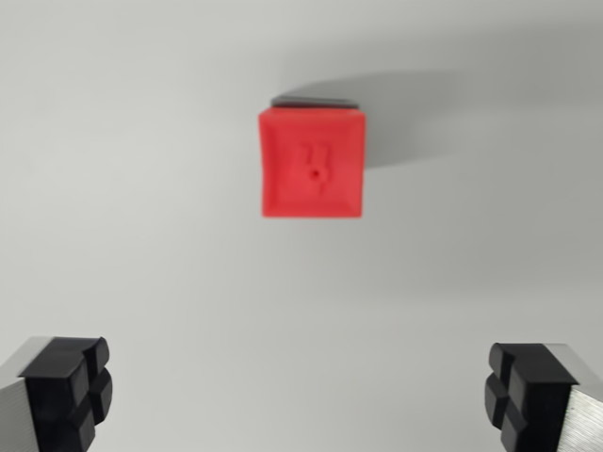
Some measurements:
(1) Which has the lower depth value, the white table at (x=141, y=235) or the red cube at (x=312, y=164)?
Solution: the red cube
(2) What's the depth of the spot at (x=120, y=330) in this frame?
Solution: 391 millimetres
(3) Now find how far the white table at (x=141, y=235) is from the spot at (x=263, y=257).
Solution: 95 millimetres
(4) I'm trying to tell which is farther from the camera, the spot at (x=211, y=286) or the spot at (x=255, y=40).
Solution: the spot at (x=211, y=286)
(5) Depth of the spot at (x=263, y=257) from the viewer?
Solution: 373 millimetres
